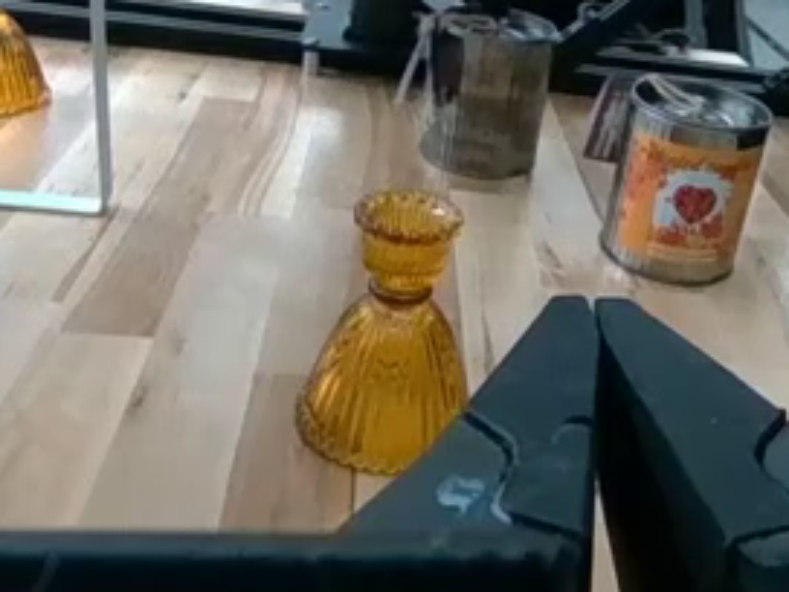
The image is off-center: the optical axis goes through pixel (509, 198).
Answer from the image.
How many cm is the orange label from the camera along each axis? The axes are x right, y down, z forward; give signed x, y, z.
(9.2, 0.1, 49.1)

